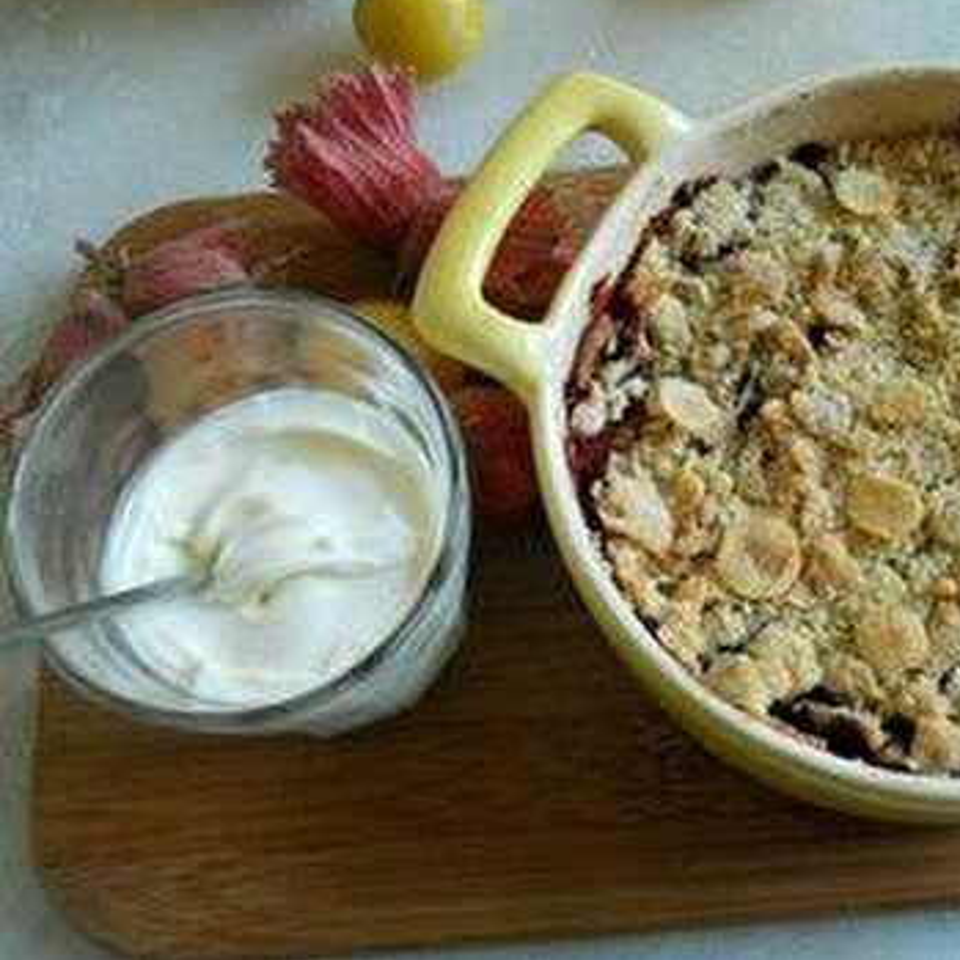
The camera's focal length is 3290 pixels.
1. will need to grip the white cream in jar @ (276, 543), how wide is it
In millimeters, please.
62 millimeters
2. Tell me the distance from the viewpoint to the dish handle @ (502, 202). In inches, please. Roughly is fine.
22 inches
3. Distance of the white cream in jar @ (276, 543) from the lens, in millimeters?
574 millimeters
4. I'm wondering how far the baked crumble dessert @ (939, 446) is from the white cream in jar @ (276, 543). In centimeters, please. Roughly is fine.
12 centimeters
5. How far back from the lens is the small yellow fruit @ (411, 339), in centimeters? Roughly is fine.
60 centimeters
